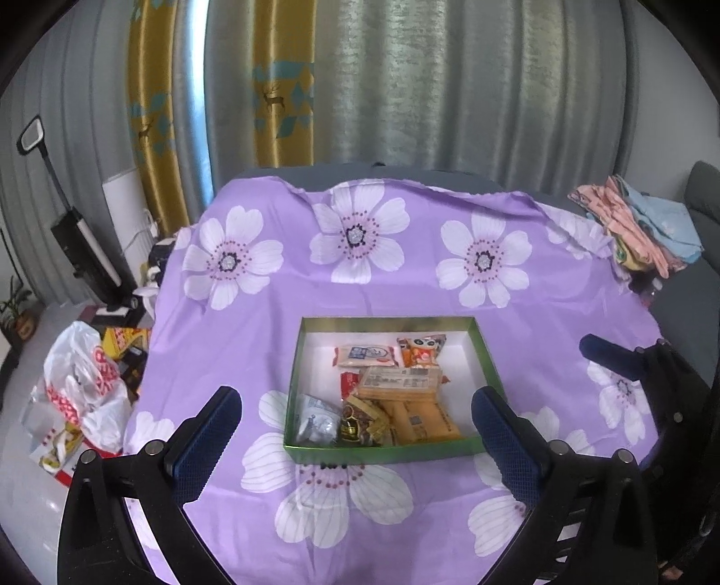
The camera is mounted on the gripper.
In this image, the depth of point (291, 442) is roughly 28 cm.
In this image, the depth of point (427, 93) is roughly 70 cm.
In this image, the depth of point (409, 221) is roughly 56 cm.
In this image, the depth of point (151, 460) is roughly 6 cm.
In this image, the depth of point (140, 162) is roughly 72 cm.
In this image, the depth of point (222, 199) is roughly 56 cm.
